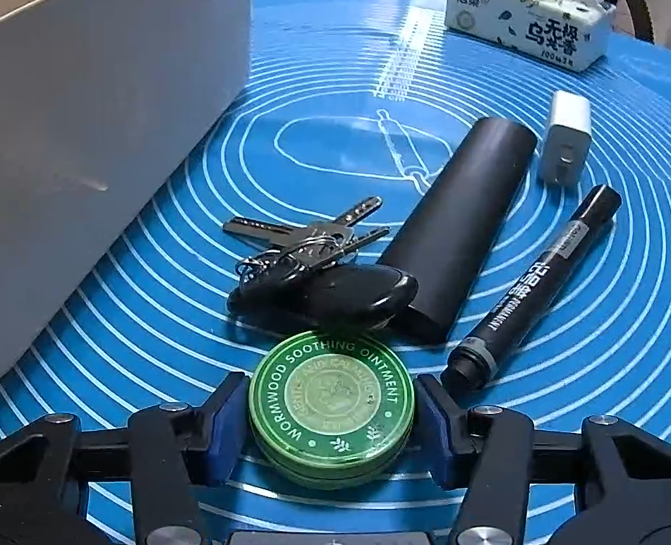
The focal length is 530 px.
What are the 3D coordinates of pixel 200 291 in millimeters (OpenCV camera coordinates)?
(-53, 7, 202)

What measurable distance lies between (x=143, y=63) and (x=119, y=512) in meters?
0.161

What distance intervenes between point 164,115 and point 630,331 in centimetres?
21.9

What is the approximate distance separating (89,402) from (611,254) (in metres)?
0.227

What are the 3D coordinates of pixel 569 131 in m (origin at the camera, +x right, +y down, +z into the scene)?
(0.117, -0.070, 0.240)

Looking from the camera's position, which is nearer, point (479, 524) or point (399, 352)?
point (479, 524)

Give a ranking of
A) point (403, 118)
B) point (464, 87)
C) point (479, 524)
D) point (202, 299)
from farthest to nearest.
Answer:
point (464, 87), point (403, 118), point (202, 299), point (479, 524)

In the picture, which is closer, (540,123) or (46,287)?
(46,287)

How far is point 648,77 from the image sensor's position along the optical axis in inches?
15.54

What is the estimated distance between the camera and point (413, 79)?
0.348m

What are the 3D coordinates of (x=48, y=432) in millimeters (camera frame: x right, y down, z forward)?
(-51, 28, 81)

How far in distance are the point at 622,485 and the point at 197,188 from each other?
227 mm

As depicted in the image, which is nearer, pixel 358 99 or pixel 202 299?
pixel 202 299

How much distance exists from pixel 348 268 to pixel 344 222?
38 mm

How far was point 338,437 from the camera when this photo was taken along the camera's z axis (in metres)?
0.127

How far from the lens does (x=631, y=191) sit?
0.855 feet

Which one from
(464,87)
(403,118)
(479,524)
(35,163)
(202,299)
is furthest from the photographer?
(464,87)

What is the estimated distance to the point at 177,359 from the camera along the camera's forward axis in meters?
0.178

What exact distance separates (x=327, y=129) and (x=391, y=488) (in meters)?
0.208

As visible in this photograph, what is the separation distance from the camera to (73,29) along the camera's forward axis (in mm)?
138

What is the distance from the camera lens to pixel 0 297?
0.147m

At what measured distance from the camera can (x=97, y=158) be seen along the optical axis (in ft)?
0.587

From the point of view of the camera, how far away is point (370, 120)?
0.302 m
